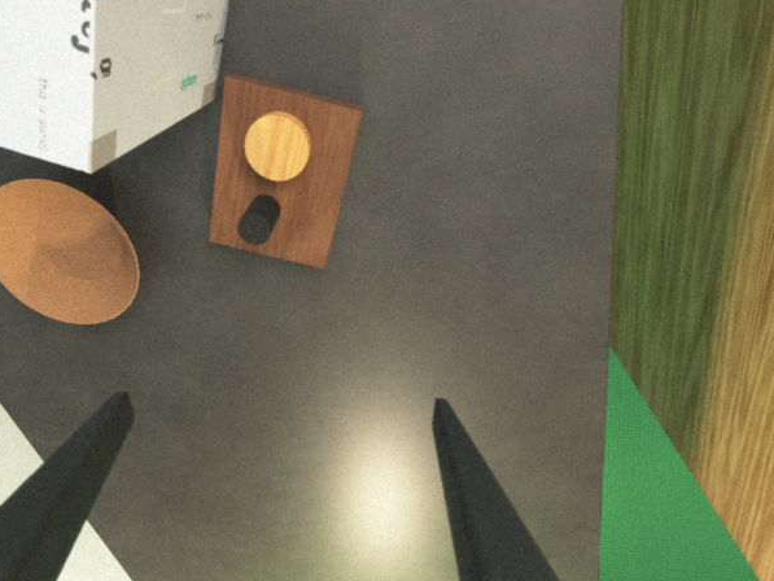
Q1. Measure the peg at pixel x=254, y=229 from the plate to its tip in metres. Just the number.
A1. 0.036

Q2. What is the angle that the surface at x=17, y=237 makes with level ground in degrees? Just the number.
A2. 48

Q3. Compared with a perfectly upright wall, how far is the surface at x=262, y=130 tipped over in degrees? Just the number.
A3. 90

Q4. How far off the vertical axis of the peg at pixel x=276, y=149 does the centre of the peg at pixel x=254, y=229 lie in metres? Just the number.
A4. 0.047

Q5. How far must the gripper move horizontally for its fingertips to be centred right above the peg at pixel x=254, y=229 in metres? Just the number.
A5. 0.068

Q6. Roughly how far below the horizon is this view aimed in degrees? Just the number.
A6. 60

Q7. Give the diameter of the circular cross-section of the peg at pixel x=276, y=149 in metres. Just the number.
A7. 0.041

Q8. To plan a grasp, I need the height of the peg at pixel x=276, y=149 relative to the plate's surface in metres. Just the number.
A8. 0.012

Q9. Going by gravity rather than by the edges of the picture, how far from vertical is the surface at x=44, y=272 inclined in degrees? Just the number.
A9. 42

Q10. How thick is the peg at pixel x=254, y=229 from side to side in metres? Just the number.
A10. 0.022

